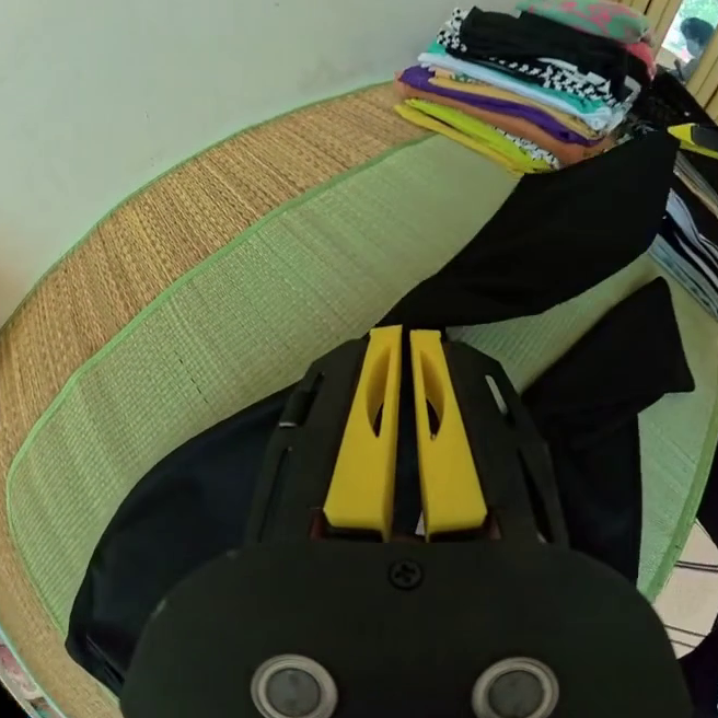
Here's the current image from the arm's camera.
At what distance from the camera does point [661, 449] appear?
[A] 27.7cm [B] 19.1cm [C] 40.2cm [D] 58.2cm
[A] 27.7cm
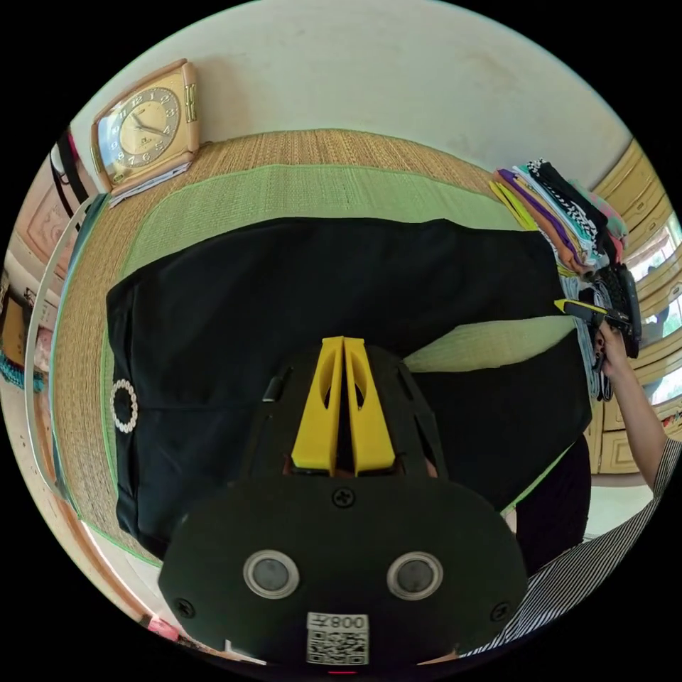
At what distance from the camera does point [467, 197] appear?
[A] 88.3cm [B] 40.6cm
[B] 40.6cm
